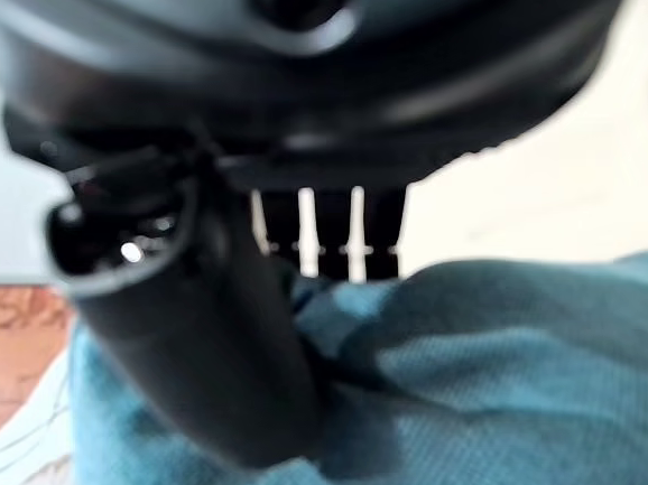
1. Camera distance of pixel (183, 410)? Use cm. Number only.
6.5
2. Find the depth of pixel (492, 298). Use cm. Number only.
9.3
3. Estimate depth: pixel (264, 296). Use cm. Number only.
6.9
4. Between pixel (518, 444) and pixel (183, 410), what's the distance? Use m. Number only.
0.078
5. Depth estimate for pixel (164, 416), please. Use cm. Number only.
6.7
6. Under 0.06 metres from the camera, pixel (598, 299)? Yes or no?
No
